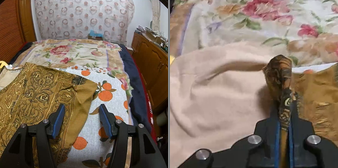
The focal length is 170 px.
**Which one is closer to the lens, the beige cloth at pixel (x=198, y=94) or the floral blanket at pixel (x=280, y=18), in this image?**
beige cloth

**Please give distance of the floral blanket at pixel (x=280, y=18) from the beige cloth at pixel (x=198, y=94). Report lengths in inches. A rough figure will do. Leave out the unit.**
29

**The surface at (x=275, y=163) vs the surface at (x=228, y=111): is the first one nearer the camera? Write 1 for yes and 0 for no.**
1

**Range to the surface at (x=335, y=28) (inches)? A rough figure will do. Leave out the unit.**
27

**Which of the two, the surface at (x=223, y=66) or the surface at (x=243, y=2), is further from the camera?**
surface at (x=243, y=2)

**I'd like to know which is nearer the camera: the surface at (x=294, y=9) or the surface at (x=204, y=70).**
surface at (x=204, y=70)

